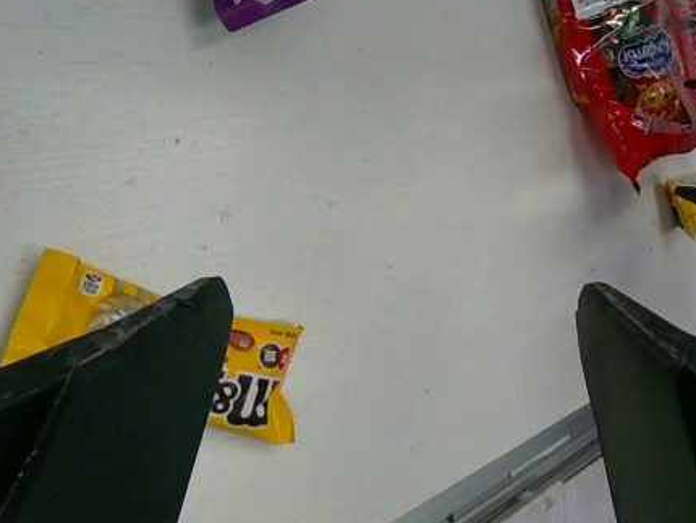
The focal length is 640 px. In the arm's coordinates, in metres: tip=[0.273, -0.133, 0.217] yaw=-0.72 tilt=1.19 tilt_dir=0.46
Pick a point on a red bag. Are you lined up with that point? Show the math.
Red bag: at (632, 26)
Going straight down, the gripper lands at: (124, 305)
Error right in the picture ≈ 0.356 m
Error up in the picture ≈ 0.228 m
Picture right, in the arm's axes = (cos(yaw), sin(yaw)) = (cos(-0.72), sin(-0.72)) = (0.752, -0.659)
Picture up, in the arm's axes = (-sin(yaw), cos(yaw)) = (0.659, 0.752)
Move = error right × picture right + error up × picture up = 0.356 × (0.752, -0.659) + 0.228 × (0.659, 0.752) = (0.418, -0.063) m
Target = tip + move = (0.273, -0.133) + (0.418, -0.063) = (0.691, -0.196) m
Distance to move = √(0.418² + (-0.063)²) = 0.423 m
Lined up (within 0.02 m)? 0.423 ≥ 0.02, so no
